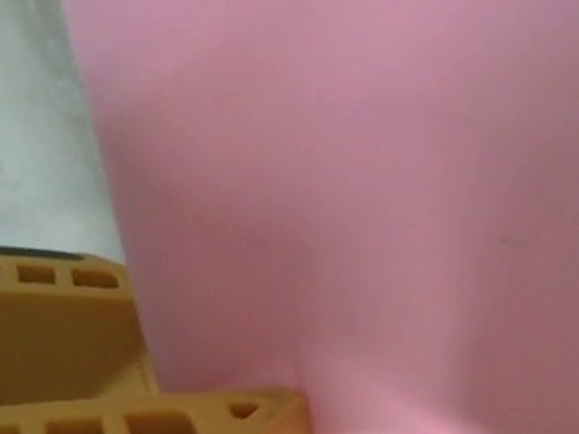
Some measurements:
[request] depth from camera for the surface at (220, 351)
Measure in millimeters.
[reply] roughly 132 millimeters
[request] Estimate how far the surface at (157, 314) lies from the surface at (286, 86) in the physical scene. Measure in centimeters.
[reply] roughly 6 centimeters
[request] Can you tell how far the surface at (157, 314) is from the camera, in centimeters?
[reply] roughly 14 centimeters
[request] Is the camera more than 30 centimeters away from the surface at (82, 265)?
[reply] no
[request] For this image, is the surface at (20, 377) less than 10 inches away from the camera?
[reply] yes
